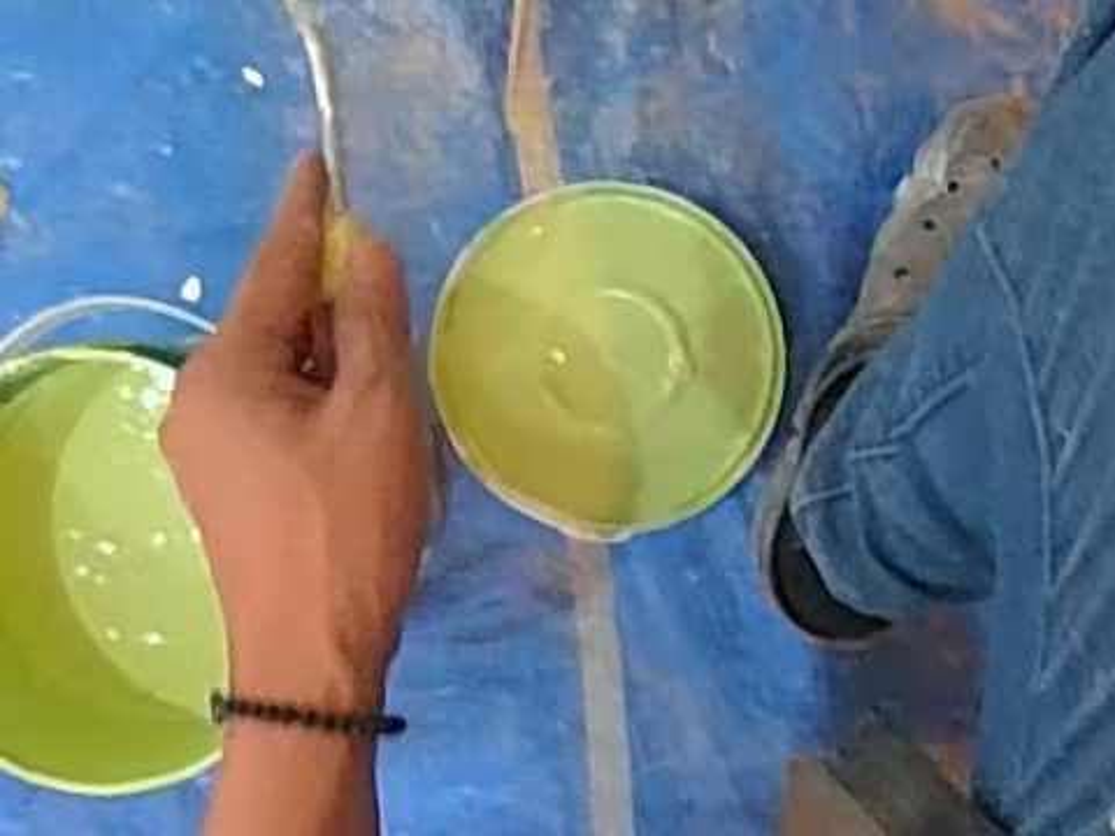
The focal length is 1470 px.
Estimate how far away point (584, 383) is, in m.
0.737
